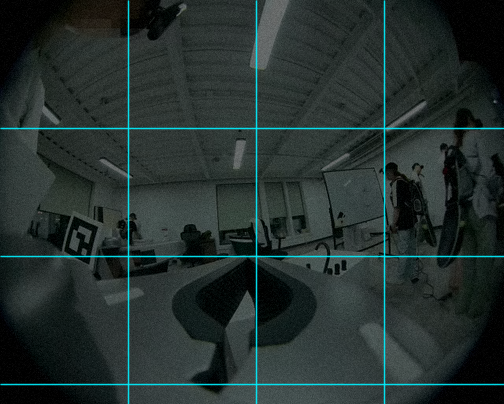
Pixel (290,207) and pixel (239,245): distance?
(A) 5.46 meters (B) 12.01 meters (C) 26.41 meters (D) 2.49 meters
D

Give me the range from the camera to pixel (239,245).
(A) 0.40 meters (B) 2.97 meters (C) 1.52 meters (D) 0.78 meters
B

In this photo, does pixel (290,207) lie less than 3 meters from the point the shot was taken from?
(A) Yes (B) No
B

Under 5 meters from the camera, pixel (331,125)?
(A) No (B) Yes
B

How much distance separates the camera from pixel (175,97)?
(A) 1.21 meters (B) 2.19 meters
A

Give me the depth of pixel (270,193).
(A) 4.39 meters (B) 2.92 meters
A

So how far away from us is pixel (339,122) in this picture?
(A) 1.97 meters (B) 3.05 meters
A

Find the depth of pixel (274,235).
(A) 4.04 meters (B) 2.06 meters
A

